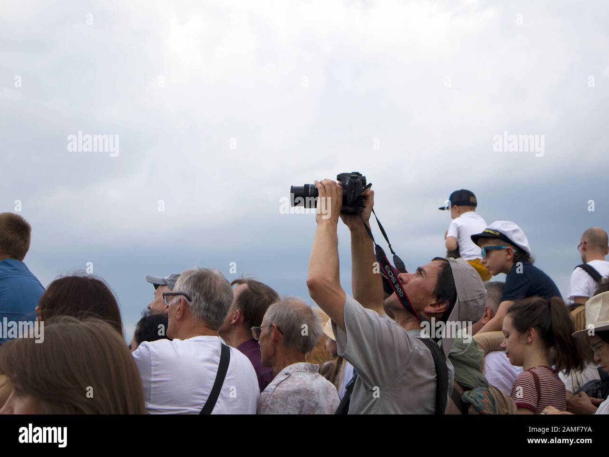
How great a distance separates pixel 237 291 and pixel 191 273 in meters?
1.06

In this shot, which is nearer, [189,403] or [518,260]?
[189,403]

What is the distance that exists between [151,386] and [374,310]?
3.88 feet

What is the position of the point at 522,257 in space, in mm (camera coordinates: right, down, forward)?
(1828, 247, 5217)

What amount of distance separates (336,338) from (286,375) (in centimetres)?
105

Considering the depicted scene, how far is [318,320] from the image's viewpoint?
13.4 feet

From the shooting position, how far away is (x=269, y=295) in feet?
14.9

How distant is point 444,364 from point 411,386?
18 cm

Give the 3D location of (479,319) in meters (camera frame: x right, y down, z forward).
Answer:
(0.88, 0.45, 3.11)

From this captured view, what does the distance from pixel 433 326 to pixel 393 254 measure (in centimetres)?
42

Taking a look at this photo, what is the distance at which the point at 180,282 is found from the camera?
349 cm

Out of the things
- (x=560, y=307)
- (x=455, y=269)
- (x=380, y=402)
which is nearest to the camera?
(x=380, y=402)

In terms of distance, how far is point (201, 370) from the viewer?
303 cm

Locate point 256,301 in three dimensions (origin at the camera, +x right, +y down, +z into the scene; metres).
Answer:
(-0.34, 0.52, 4.45)

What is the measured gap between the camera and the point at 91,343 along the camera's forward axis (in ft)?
6.26

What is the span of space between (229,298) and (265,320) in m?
0.53

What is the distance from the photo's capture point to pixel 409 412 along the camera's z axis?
2621 millimetres

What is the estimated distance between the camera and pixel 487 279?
5.96 meters

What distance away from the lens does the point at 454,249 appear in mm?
6670

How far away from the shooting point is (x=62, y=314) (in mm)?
2956

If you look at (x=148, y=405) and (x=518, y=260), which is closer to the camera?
(x=148, y=405)

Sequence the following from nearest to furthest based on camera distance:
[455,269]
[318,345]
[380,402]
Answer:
[380,402] → [455,269] → [318,345]

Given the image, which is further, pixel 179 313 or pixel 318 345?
pixel 318 345
